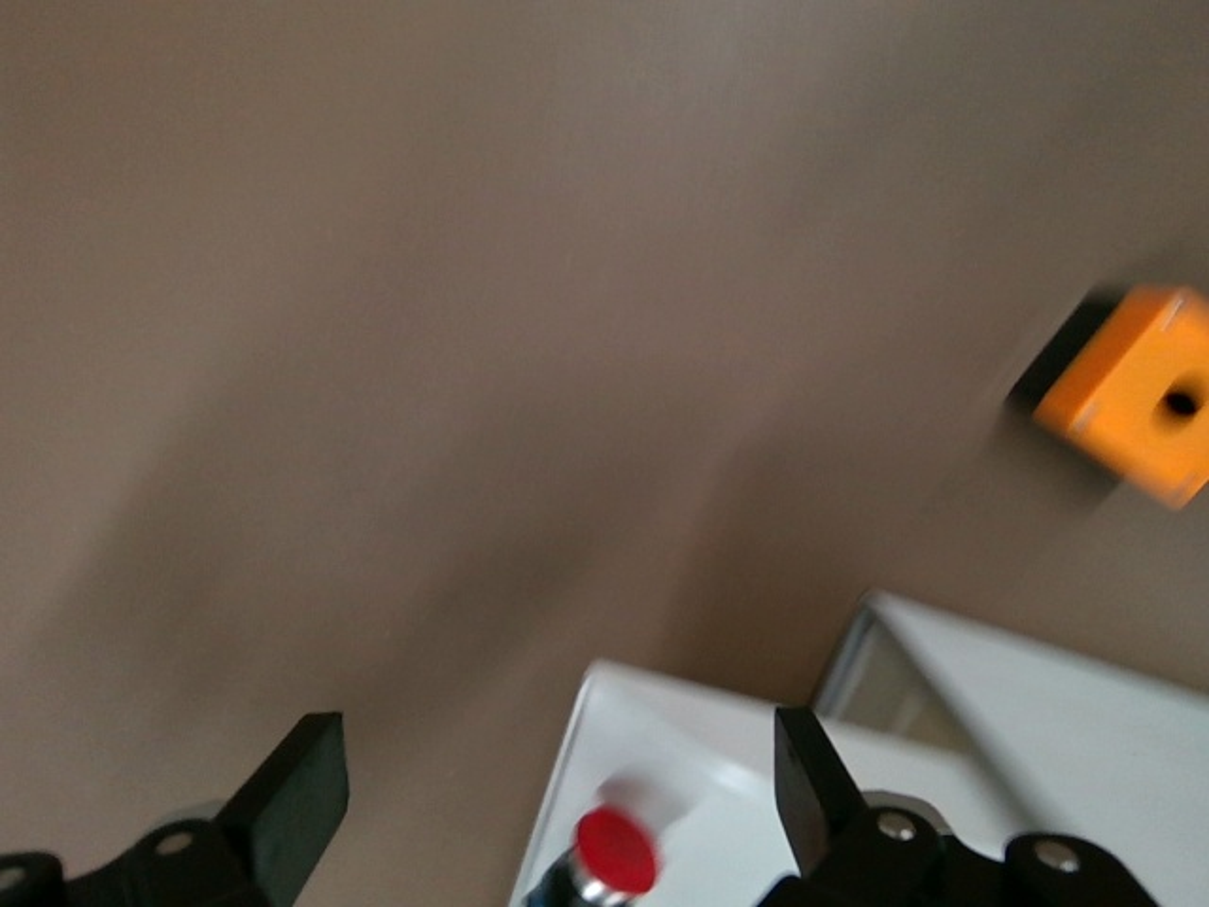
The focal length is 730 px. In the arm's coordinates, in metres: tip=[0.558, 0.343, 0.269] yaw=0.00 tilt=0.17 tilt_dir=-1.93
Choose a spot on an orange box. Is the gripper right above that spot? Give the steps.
Orange box: pixel (1126, 401)
Spot straight below the gripper: (612, 432)
Error right in the image: about 0.251 m
Error up in the image: about 0.029 m
Image right, in the arm's axes = (cos(yaw), sin(yaw)) = (cos(0.00), sin(0.00)) = (1.000, 0.000)
Image up, in the arm's axes = (-sin(yaw), cos(yaw)) = (0.000, 1.000)
Move = error right * image right + error up * image up = 0.251 * (1.000, 0.000) + 0.029 * (0.000, 1.000) = (0.251, 0.029) m
Goal = tip + move = (0.558, 0.343) + (0.251, 0.029) = (0.809, 0.372) m
Length of the move = sqrt(0.251^2 + 0.029^2) = 0.253 m
Lined up (within 0.02 m)? 0.253 >= 0.02, so no
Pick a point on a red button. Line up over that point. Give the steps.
Red button: pixel (614, 849)
Spot straight below the gripper: (612, 432)
Error right in the image: about 0.007 m
Error up in the image: about -0.130 m
Image right, in the arm's axes = (cos(yaw), sin(yaw)) = (cos(0.00), sin(0.00)) = (1.000, 0.000)
Image up, in the arm's axes = (-sin(yaw), cos(yaw)) = (0.000, 1.000)
Move = error right * image right + error up * image up = 0.007 * (1.000, 0.000) + (-0.130) * (0.000, 1.000) = (0.007, -0.130) m
Goal = tip + move = (0.558, 0.343) + (0.007, -0.130) = (0.565, 0.213) m
Length of the move = sqrt(0.007^2 + (-0.130)^2) = 0.130 m
Lined up before moving (within 0.02 m)? 0.130 >= 0.02, so no
